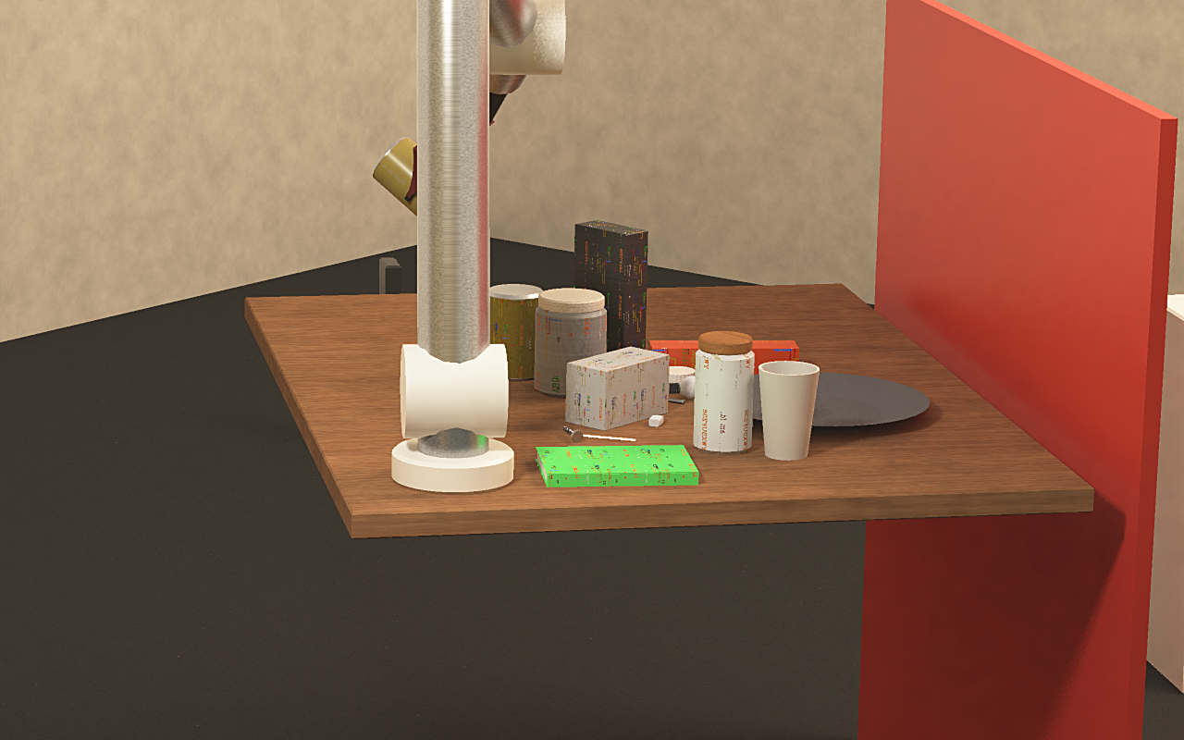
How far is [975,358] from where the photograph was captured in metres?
4.745

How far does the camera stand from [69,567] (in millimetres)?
6127

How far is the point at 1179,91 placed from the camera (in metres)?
7.658

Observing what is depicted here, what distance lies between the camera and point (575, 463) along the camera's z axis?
4142 millimetres

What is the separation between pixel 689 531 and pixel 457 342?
2.396m

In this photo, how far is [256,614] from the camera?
5895 mm

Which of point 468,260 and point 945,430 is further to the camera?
point 945,430

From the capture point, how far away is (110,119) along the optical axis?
785.1cm

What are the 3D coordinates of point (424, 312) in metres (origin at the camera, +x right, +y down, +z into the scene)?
(-0.186, -0.064, 4.073)

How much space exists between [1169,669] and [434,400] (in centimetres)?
196.6

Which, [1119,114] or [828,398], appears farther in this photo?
[828,398]

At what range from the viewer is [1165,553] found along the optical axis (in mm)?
5649

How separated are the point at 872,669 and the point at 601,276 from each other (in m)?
0.949

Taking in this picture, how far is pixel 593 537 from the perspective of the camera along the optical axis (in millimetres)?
6361

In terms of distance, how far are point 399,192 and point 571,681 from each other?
1.312 m

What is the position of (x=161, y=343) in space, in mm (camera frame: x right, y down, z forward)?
(-905, -55, 7710)

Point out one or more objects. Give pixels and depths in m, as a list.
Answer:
- cup (787, 407): 4.214 m
- book (616, 466): 4.134 m

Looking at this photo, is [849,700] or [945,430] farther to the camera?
[849,700]
